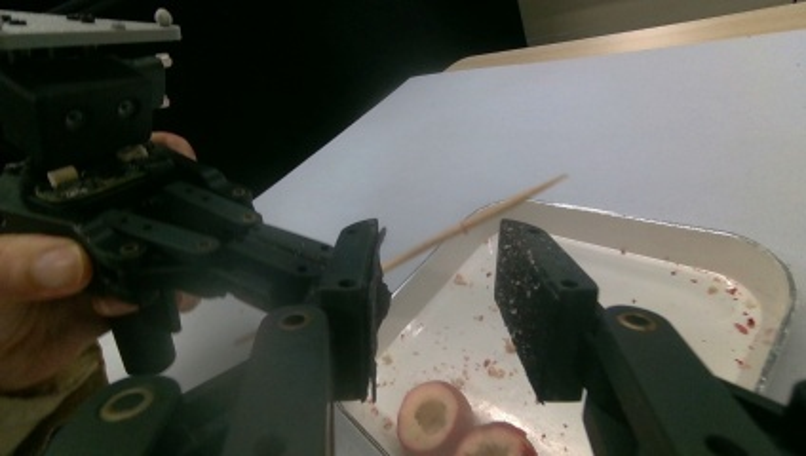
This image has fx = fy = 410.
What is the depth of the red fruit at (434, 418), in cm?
16.2
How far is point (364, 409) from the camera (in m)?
0.196
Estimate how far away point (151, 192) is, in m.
0.162
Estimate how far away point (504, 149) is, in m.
0.331
